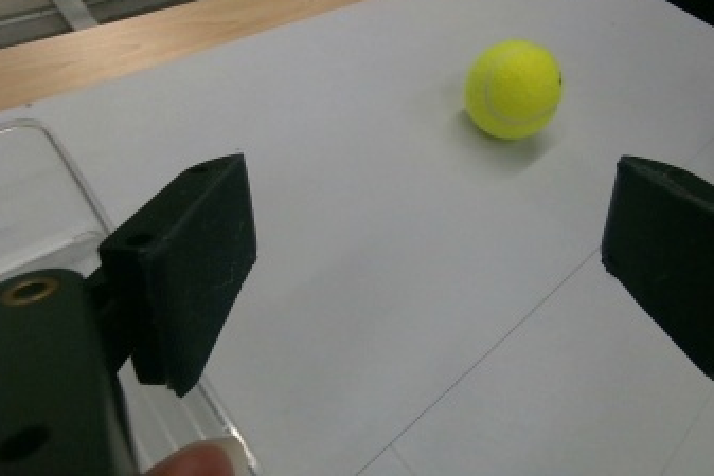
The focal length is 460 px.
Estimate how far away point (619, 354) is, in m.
0.25
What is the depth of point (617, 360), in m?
0.24
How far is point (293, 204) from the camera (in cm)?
27.2
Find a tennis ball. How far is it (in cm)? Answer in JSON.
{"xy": [513, 79], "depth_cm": 29.1}
